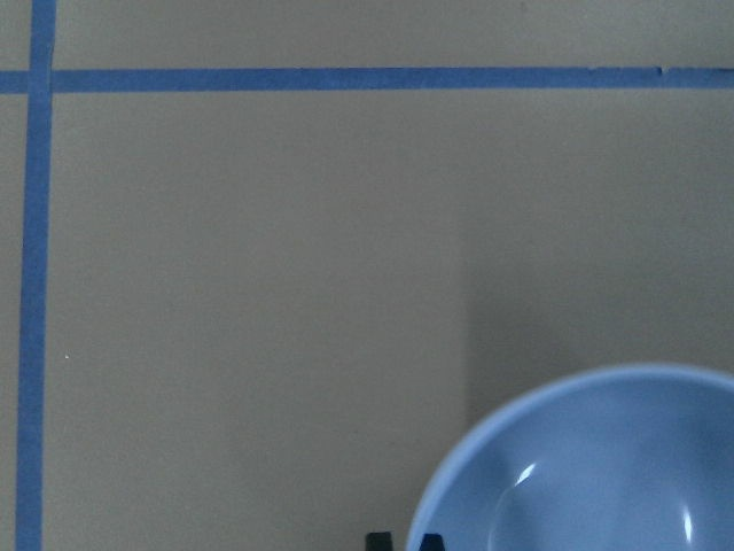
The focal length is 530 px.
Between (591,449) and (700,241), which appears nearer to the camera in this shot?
(591,449)

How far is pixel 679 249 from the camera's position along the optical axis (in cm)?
22.7

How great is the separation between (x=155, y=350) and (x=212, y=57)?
0.408ft

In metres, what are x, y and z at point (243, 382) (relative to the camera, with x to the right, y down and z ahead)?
(-0.050, 0.042, 0.215)

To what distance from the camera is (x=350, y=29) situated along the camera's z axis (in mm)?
228

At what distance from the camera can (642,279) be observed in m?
0.225

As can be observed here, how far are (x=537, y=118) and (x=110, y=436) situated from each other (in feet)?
0.721

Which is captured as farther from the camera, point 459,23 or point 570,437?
point 459,23

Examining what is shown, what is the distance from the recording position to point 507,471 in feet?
0.683

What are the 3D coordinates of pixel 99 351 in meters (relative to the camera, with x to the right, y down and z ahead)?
(-0.108, 0.030, 0.214)

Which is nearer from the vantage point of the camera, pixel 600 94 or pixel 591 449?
pixel 591 449

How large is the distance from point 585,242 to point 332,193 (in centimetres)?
10.9

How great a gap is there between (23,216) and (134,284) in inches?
2.10

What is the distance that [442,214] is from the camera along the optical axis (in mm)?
224

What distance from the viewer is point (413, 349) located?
0.719ft

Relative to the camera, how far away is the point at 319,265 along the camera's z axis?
0.220 m

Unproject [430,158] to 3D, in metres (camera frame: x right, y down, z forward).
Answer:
(0.027, -0.050, 0.226)

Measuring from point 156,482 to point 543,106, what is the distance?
223 mm

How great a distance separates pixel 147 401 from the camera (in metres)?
0.213

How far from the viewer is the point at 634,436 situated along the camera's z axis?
8.16 inches

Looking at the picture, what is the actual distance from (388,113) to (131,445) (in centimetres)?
17.2
